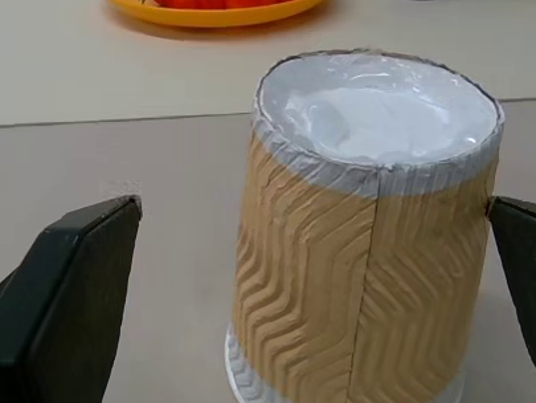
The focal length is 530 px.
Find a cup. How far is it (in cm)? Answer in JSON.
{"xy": [361, 261], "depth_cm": 10.4}
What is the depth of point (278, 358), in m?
0.123
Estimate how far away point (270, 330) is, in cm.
12.2
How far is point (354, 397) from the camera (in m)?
0.120
